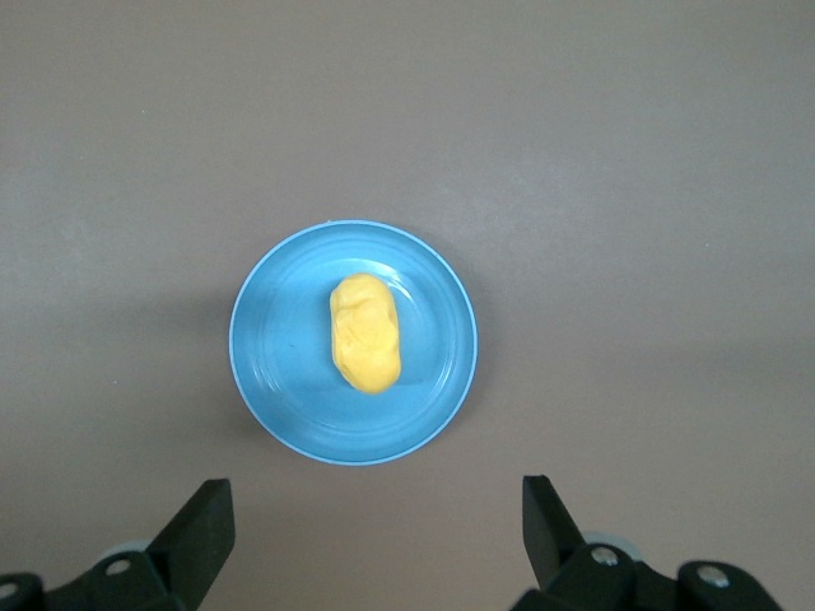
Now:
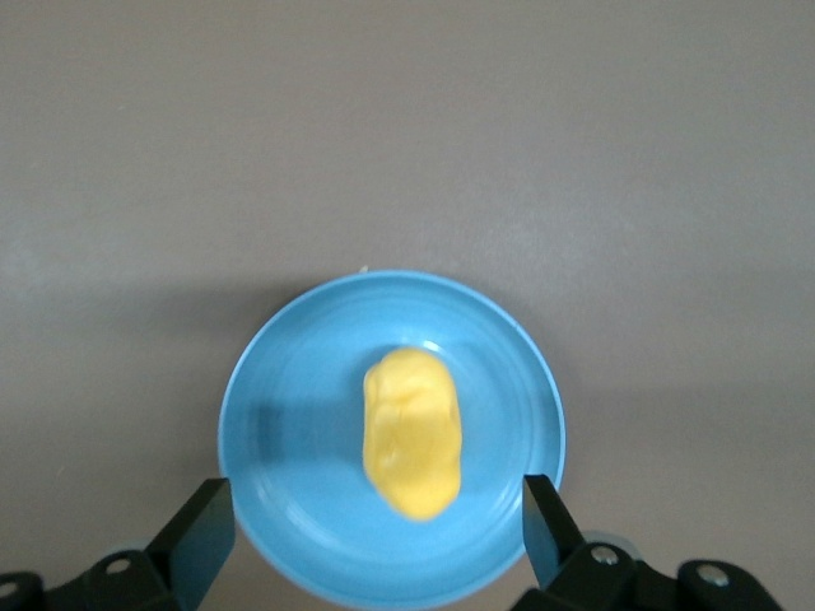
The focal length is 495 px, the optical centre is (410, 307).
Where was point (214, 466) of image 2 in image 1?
[226, 373]
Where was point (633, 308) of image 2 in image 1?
[529, 243]
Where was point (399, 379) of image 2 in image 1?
[352, 293]
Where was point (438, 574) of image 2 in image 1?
[392, 442]
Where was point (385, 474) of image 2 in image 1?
[346, 360]
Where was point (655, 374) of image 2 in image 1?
[548, 292]
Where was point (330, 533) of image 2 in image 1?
[313, 417]
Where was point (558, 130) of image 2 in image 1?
[468, 113]
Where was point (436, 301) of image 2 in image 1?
[381, 242]
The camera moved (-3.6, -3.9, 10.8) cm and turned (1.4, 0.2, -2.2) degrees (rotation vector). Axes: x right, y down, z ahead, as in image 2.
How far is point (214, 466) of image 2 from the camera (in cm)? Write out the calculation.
Match in image 1: (226, 373)
Lens distortion: small
Corrected for the turn = (226, 373) rotated by (-1.4, -0.2, 2.2) degrees = (221, 378)
Parallax in y = 378 - 466 = -88 px
Pixels from centre = 378 - 307 = 71 px
Depth = (focal length * move down - pixels from centre * move ahead) / parallax = (495 * (-3.9) - 71 * 10.8) / (-88) = (-1930.5 - 766.8) / (-88) = -2697.3 / (-88) = 30.7 cm
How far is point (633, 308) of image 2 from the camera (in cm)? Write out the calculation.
Match in image 1: (529, 243)
Lens distortion: small
Corrected for the turn = (529, 243) rotated by (-1.4, -0.2, 2.2) degrees = (529, 260)
Parallax in x = 529 - 633 = -104 px
Pixels from centre = 529 - 410 = 119 px
Depth = (focal length * move right - pixels from centre * move ahead) / parallax = (495 * (-3.6) - 119 * 10.8) / (-104) = (-1782 - 1285.2) / (-104) = -3067.2 / (-104) = 29.5 cm
